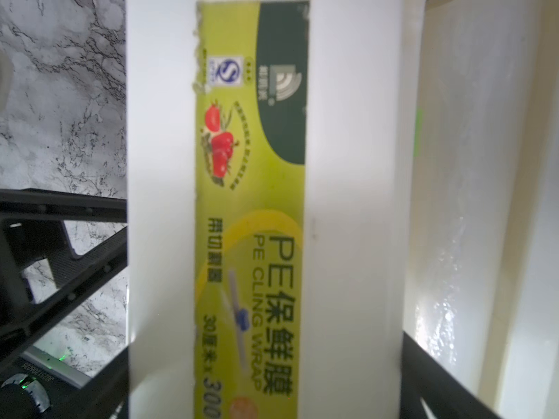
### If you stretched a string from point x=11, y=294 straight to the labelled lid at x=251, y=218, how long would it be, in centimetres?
Approximately 9.9 cm.

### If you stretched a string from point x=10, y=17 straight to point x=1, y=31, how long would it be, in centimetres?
Approximately 1.7 cm.

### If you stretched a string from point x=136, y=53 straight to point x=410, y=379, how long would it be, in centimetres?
Approximately 12.1 cm.

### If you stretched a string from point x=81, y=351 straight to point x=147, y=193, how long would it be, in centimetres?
Approximately 32.4 cm.

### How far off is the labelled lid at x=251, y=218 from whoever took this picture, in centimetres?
Approximately 6.3 cm.

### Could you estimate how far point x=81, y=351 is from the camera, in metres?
Approximately 0.270 m.

